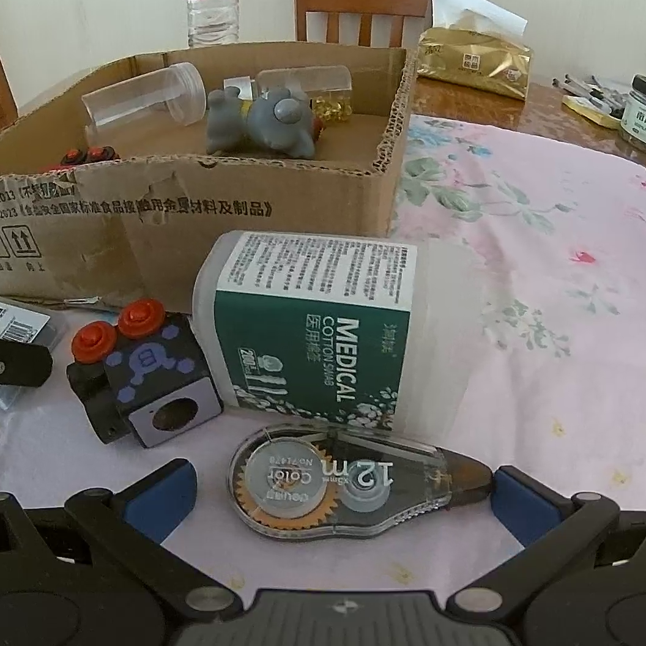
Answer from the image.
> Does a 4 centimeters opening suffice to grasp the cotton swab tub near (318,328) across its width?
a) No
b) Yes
a)
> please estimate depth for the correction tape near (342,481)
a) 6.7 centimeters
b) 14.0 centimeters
b)
